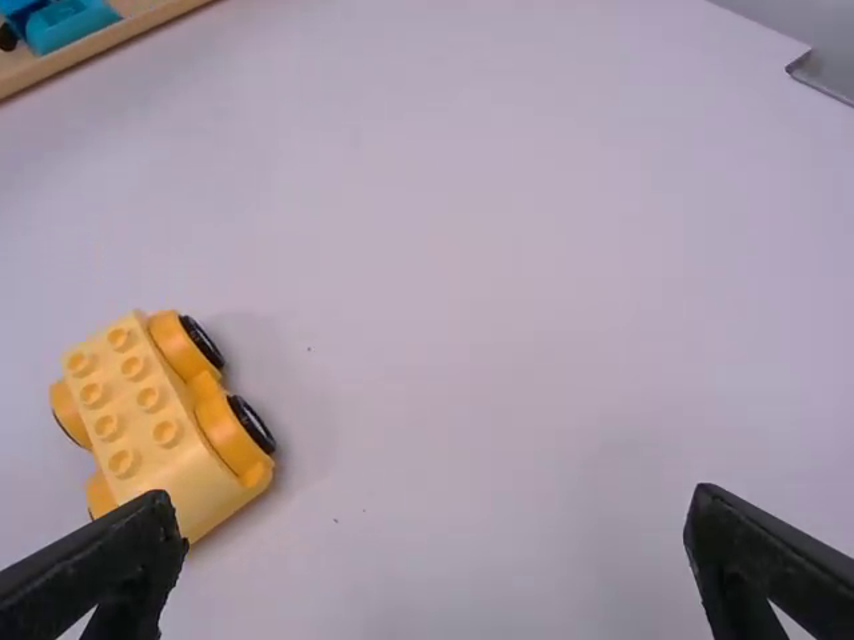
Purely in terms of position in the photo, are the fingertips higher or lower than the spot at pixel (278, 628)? Higher.
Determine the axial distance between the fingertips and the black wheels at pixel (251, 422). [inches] About 3.4 in.
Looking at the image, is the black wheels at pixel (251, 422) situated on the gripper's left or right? Left.
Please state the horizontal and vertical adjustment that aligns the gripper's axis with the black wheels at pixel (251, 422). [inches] Left: 2.6 in; down: 1.7 in.
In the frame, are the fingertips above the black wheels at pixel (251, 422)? No.
